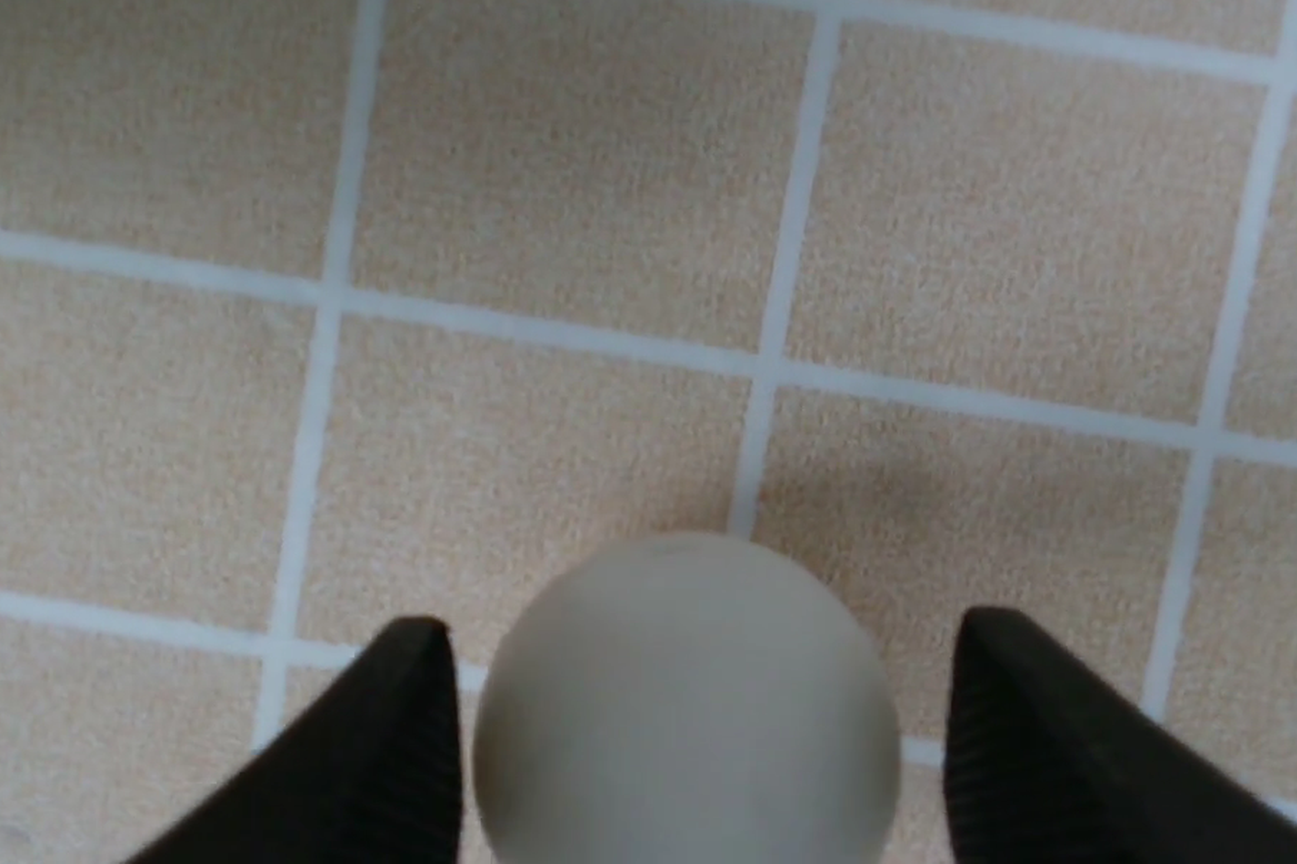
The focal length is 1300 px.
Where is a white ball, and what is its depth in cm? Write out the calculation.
Pixel: (683, 715)
Opposite edges: (482, 698), (890, 698)
Span in the image = 890 - 482 = 408 px
Actual span ~ 3.6 cm
Distance from the camera = focal length * actual span / span in the image = 1300 * 3.6 / 408 = 11.5 cm
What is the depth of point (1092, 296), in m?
0.141
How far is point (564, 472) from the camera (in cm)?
14.3
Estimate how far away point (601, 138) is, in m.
0.139
